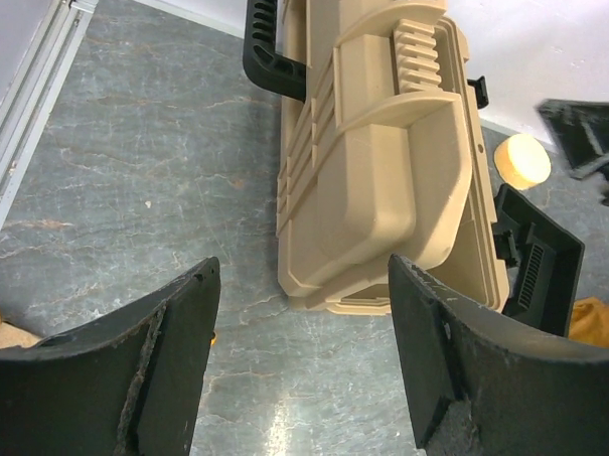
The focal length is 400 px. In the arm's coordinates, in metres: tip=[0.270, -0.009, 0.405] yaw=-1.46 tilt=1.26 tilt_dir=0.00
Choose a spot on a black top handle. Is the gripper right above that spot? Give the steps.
Black top handle: at (277, 73)
Spot straight below the gripper: (200, 340)
Offset right in the image ~ 0.009 m
Offset up in the image ~ 0.167 m
Image right, in the arm's axes = (cos(yaw), sin(yaw)) = (cos(-1.46), sin(-1.46)) = (0.111, -0.994)
Image up, in the arm's axes = (-sin(yaw), cos(yaw)) = (0.994, 0.111)
Move = offset right * image right + offset up * image up = 0.009 * (0.111, -0.994) + 0.167 * (0.994, 0.111) = (0.167, 0.010) m
Goal = tip + move = (0.270, -0.009) + (0.167, 0.010) = (0.437, 0.001) m
Length of the move = sqrt(0.167**2 + 0.010**2) = 0.167 m
Lined up (within 0.02 m)? 0.167 >= 0.02, so no
